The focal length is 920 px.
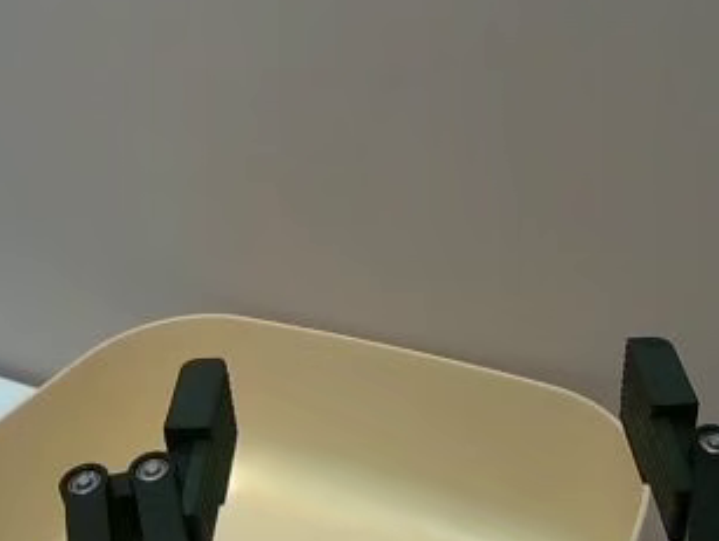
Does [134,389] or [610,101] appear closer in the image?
[610,101]

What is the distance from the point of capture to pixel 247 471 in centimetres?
43.6

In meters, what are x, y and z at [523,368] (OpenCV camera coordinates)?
(0.066, 0.039, 0.369)

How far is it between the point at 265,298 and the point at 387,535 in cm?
11.4

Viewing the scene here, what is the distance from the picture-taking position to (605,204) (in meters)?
0.318

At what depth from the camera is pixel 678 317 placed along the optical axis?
1.068ft

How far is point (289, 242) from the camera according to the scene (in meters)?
0.395

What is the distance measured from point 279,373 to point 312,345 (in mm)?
24

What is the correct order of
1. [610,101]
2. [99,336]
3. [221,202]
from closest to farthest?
[610,101] → [221,202] → [99,336]

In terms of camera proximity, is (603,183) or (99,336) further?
(99,336)

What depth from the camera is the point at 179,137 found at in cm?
39.6

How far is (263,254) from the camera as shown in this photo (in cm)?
40.6

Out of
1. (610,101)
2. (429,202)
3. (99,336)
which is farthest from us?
(99,336)

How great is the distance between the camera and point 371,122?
0.347 metres

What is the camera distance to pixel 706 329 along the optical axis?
32.2 centimetres

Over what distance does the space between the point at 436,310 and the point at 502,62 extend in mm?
110

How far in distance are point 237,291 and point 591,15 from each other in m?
0.209

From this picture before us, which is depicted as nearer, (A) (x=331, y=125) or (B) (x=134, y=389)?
(A) (x=331, y=125)

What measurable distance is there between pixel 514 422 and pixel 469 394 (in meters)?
0.020

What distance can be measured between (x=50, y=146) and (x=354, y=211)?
161 millimetres

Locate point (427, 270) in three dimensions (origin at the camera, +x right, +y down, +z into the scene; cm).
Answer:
(2.7, 0.0, 36.8)

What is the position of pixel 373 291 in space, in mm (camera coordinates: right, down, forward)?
(6, 8, 386)

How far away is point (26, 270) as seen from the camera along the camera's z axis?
1.608 feet
